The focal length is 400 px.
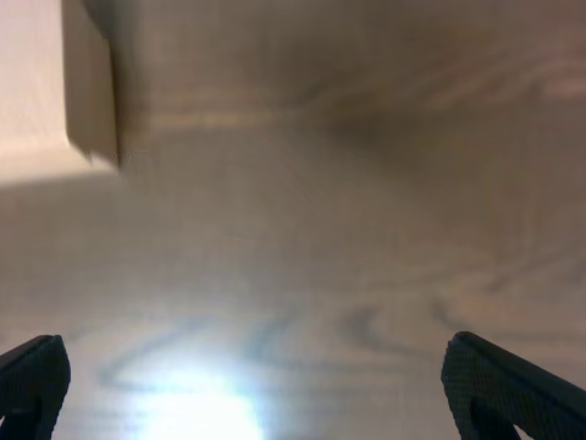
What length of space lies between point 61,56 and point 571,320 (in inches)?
18.89

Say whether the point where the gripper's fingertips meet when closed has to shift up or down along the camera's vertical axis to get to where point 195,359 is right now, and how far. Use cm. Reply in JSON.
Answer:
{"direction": "down", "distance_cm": 9.3}

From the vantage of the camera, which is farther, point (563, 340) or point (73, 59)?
point (563, 340)

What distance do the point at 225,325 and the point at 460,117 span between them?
0.297 meters

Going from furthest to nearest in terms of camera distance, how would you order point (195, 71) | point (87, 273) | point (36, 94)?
1. point (195, 71)
2. point (87, 273)
3. point (36, 94)

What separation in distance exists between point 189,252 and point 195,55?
19.8 cm

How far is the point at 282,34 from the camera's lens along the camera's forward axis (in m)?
0.397

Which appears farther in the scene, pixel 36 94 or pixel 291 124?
pixel 291 124

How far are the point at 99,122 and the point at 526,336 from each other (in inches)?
16.73

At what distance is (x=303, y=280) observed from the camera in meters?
0.368

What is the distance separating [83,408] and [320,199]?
292 mm

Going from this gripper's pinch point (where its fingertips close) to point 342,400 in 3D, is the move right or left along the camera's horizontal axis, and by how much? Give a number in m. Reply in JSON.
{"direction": "right", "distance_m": 0.053}

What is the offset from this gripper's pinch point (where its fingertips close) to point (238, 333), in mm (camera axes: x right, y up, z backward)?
(-40, -69, -265)

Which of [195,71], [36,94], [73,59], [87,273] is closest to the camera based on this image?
[36,94]

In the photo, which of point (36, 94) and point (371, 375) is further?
point (371, 375)

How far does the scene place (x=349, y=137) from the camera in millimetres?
387

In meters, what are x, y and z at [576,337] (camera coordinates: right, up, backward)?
(0.249, -0.104, -0.375)

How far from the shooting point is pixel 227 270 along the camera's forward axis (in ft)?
1.201

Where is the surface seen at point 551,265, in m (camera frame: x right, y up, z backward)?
(0.232, -0.041, -0.382)

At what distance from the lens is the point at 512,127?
396 millimetres

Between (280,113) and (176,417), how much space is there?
299 millimetres

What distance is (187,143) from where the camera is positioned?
37.9 centimetres

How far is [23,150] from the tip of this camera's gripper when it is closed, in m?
0.270

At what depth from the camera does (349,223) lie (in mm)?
377

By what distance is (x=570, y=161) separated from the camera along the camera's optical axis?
1.295ft

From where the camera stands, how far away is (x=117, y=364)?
350 mm

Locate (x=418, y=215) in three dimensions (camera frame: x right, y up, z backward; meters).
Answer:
(0.115, 0.004, -0.381)
